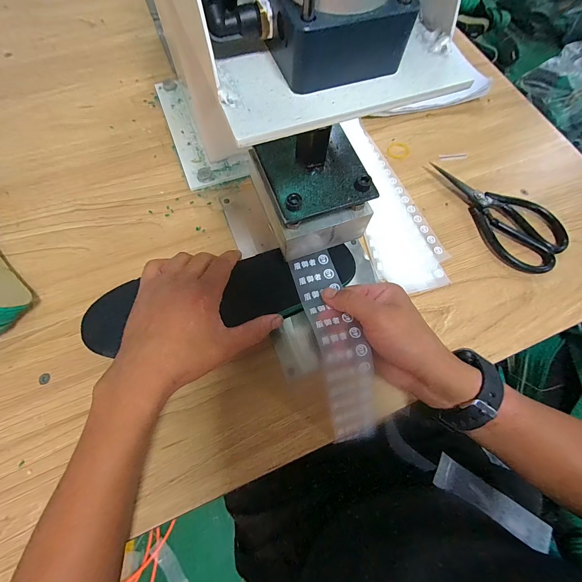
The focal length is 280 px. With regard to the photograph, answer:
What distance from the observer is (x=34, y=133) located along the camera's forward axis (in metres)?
0.389

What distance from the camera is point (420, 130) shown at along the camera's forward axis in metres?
0.425

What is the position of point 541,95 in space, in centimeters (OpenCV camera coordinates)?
(120.2, -93.8, 135.7)

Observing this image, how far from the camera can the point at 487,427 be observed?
0.230 m

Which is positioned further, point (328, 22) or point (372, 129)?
point (372, 129)

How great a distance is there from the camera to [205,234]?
34.6 centimetres

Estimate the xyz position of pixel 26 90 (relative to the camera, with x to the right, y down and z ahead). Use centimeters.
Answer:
(-38.8, -29.5, 41.6)

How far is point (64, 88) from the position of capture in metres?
0.420

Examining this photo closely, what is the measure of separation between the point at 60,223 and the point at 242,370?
0.283m

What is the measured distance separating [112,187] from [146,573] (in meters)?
1.134

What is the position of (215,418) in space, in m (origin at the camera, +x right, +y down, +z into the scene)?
(-0.073, 0.124, 0.274)

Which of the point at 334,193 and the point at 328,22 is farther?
the point at 334,193

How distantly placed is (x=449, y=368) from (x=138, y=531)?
295 millimetres

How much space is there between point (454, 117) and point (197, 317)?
0.487m

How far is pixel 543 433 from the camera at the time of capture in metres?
0.221

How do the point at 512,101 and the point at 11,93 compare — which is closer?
the point at 11,93

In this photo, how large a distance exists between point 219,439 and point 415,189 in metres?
0.386

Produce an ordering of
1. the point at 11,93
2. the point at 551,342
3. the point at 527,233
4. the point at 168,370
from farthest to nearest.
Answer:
the point at 551,342, the point at 11,93, the point at 527,233, the point at 168,370

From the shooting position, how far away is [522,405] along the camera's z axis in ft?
0.730

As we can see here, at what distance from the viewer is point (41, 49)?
44.5cm

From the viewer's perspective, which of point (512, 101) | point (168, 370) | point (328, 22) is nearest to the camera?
point (328, 22)

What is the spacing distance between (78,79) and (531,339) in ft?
2.307

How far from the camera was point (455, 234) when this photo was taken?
1.190 feet
